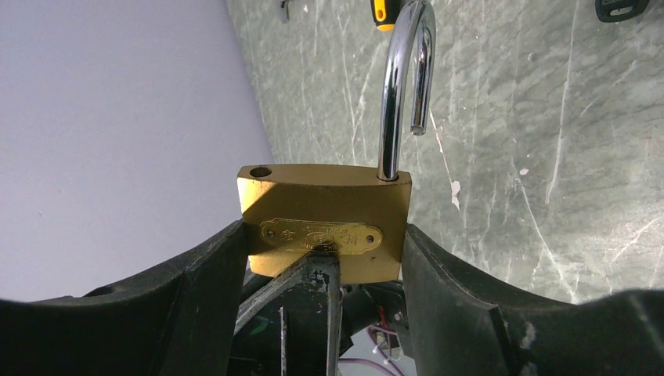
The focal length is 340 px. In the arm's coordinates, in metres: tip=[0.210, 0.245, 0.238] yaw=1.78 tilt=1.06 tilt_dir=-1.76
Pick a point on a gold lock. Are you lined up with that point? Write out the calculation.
Gold lock: pixel (323, 207)
Spot straight below the gripper: (324, 229)
Error right in the picture ≈ 0.011 m
Error up in the picture ≈ 0.020 m
Picture right, in the arm's axes = (cos(yaw), sin(yaw)) = (cos(1.78), sin(1.78)) = (-0.208, 0.978)
Picture up, in the arm's axes = (-sin(yaw), cos(yaw)) = (-0.978, -0.208)
Move = error right × picture right + error up × picture up = 0.011 × (-0.208, 0.978) + 0.020 × (-0.978, -0.208) = (-0.022, 0.007) m
Goal = tip + move = (0.210, 0.245) + (-0.022, 0.007) = (0.188, 0.252) m
Length of the move = √((-0.022)² + 0.007²) = 0.023 m
Lined up (within 0.02 m)? 0.023 ≥ 0.02, so no
